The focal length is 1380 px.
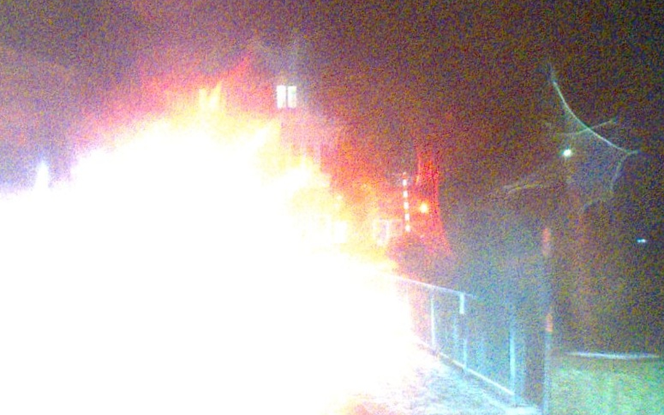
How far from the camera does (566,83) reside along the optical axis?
32.8 m

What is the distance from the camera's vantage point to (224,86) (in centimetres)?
7341

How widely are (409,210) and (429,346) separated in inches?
1256

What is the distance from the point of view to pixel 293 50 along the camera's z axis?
74616mm

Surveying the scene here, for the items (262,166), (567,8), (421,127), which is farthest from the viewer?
(262,166)

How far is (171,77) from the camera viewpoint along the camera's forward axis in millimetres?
73769

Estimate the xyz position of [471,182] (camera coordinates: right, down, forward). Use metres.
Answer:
(3.14, -0.53, 31.66)

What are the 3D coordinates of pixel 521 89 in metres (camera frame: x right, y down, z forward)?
(4.37, -2.61, 32.63)

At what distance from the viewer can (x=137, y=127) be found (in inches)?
2906

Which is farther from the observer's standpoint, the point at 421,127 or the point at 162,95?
the point at 162,95

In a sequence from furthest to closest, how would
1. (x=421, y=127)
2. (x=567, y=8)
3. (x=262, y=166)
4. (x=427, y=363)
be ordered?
(x=262, y=166), (x=421, y=127), (x=567, y=8), (x=427, y=363)

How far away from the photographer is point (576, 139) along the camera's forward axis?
34.3m

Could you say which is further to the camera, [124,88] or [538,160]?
[124,88]

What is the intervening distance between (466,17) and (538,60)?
10.8ft

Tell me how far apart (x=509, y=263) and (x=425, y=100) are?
4.42 m

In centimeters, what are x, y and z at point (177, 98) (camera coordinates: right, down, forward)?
(-823, -552, 7355)

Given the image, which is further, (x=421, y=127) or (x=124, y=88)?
(x=124, y=88)

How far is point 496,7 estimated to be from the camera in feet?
116

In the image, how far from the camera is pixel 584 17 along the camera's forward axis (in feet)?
108

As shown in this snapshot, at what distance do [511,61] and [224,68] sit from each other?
42.7 meters

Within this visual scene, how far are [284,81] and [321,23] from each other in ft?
124

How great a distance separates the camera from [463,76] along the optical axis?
34.4 meters

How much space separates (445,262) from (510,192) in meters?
2.71
